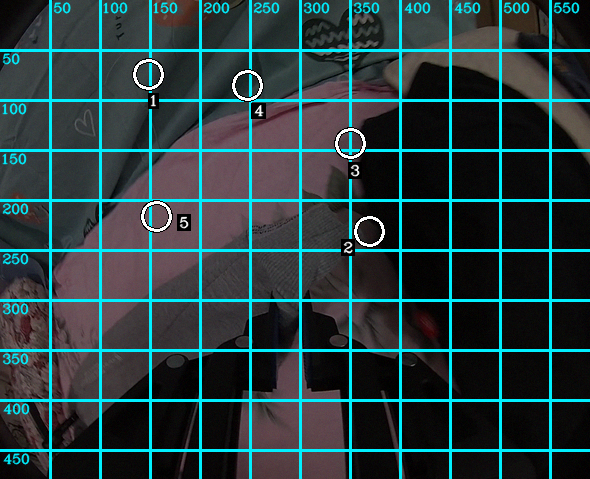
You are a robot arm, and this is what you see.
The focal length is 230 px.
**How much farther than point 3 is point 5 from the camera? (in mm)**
53mm

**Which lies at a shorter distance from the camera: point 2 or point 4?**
point 2

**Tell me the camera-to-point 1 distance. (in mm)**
188mm

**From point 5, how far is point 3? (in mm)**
250mm

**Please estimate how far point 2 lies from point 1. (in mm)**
324mm

